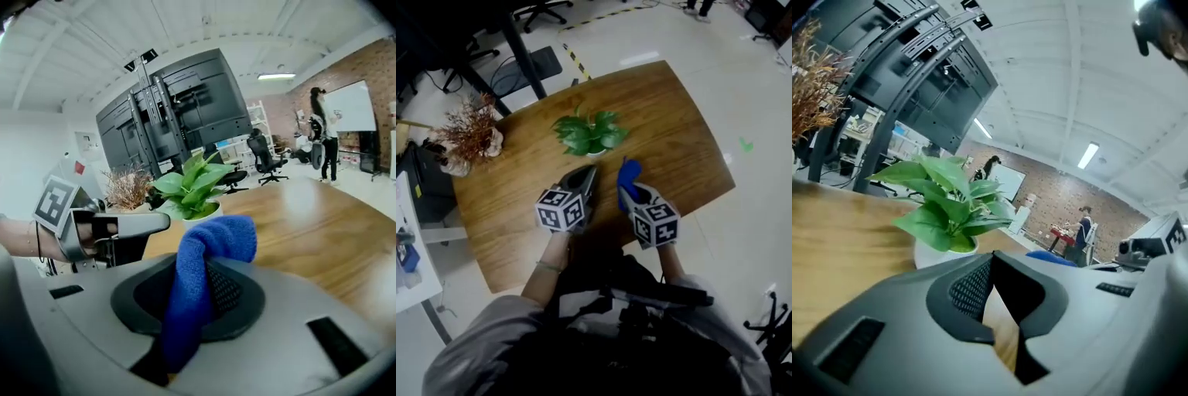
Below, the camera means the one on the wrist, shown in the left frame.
closer one? the spot at pixel (x=276, y=245) / the spot at pixel (x=250, y=204)
Answer:
spot at pixel (x=276, y=245)
The flower pot at (x=204, y=210) — depth, in inches? Digits only.
Answer:
9.7
How far do you reckon the spot at pixel (x=276, y=245) is from the flower pot at (x=204, y=210), in inches? Digits only.
Answer:
6.4
